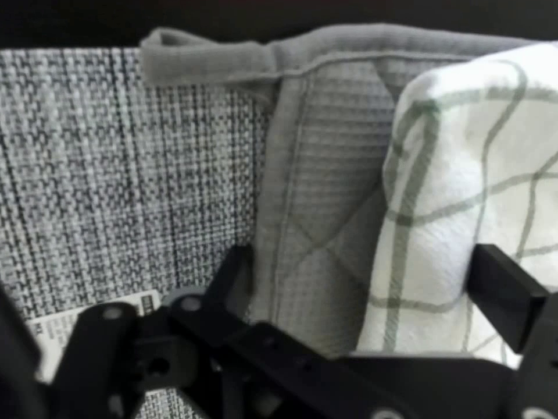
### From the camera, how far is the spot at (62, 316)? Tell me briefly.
I'd estimate 14.7 centimetres.

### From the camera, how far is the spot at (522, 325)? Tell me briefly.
I'd estimate 12.8 centimetres.

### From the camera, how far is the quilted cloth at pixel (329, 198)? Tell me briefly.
I'd estimate 16.3 centimetres.

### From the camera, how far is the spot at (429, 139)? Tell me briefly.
I'd estimate 13.4 centimetres.

